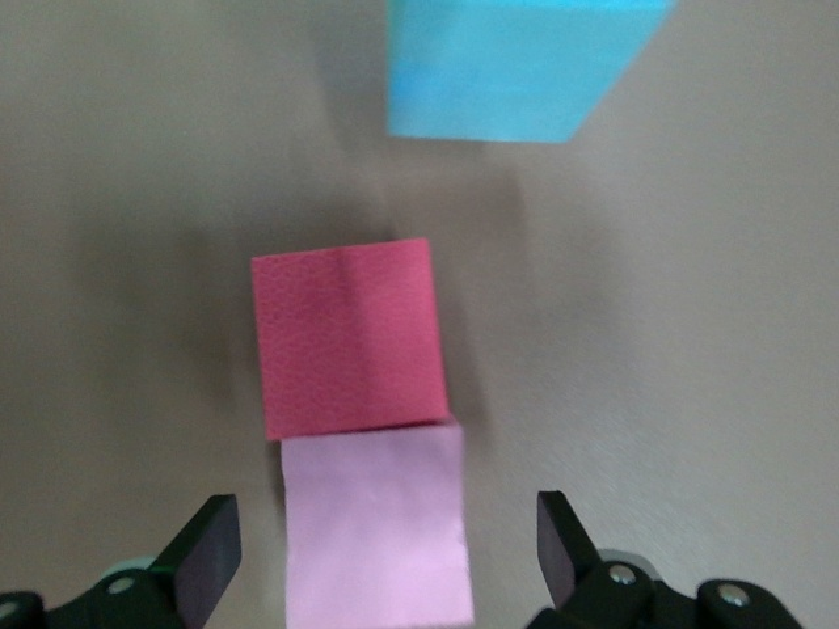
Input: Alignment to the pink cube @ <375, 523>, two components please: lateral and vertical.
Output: left by 0.004 metres, down by 0.006 metres
